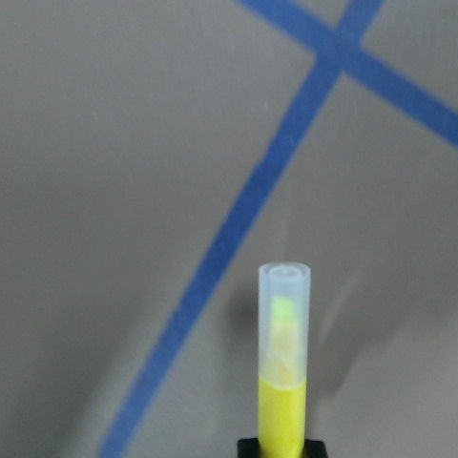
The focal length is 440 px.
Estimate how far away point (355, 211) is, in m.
0.168
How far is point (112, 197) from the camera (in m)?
0.167
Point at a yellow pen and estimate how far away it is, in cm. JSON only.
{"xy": [284, 281], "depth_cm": 14.0}
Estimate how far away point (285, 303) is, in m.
0.140
